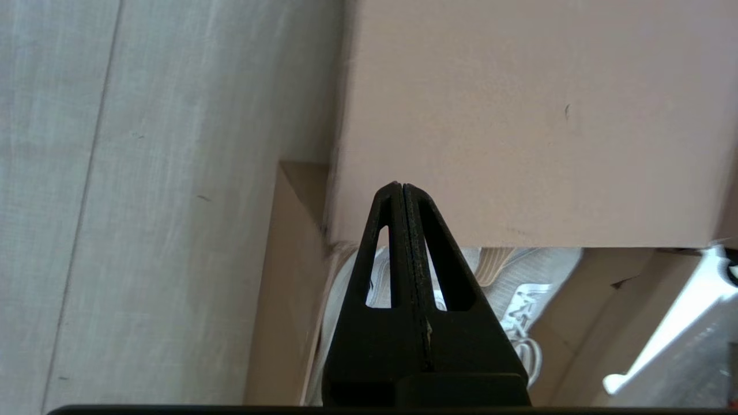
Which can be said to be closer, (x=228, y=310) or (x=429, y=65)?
(x=429, y=65)

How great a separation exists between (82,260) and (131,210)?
44mm

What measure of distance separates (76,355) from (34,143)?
14.8 centimetres

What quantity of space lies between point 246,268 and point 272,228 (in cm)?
4.0

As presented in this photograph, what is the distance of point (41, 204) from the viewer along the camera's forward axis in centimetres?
20.5

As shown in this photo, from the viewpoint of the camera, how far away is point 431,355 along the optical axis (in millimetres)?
70

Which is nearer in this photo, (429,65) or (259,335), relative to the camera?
(429,65)

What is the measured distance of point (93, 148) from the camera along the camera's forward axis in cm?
20.4

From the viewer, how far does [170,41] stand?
0.650 ft

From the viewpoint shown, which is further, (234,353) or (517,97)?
(234,353)

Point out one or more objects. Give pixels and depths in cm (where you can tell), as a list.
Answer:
- sneakers (531, 282)
- lid (519, 116): 22.0 cm

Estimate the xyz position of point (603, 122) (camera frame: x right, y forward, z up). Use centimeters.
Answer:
(15.1, 23.9, 5.9)

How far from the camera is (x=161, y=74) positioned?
20.2cm

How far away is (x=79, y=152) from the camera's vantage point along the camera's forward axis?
0.202m

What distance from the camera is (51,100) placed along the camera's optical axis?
18.8 centimetres

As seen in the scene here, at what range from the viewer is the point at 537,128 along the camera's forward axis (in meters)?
0.225

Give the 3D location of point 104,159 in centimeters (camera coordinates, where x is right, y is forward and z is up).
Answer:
(-15.0, 20.8, 3.0)

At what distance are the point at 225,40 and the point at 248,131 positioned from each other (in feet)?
0.174
